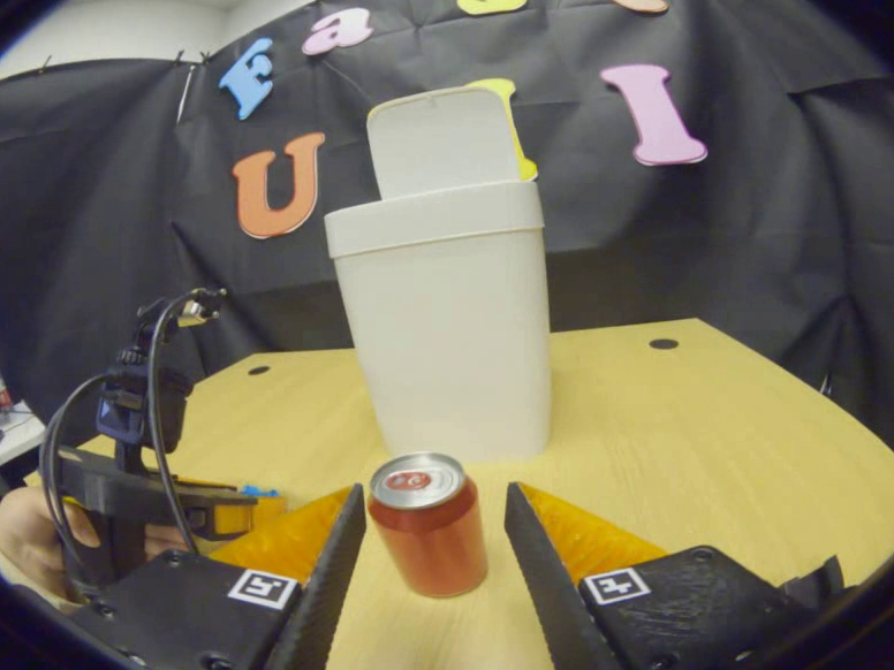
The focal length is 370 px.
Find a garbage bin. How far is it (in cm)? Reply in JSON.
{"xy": [449, 327], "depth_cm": 32.4}
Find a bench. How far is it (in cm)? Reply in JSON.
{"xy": [732, 448], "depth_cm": 26.4}
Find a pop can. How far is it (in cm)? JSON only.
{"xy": [427, 524], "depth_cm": 16.6}
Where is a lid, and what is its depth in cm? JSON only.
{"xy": [441, 143], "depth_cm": 42.8}
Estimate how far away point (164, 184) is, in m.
0.848
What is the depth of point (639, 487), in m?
0.269
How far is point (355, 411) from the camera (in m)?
0.523
